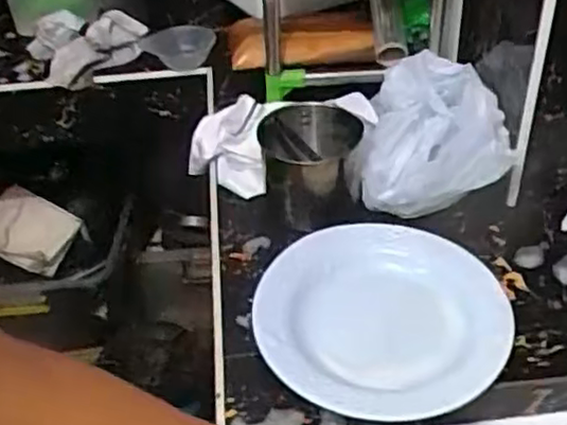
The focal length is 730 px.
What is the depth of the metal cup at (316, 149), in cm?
88.0
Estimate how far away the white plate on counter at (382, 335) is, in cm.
73.7
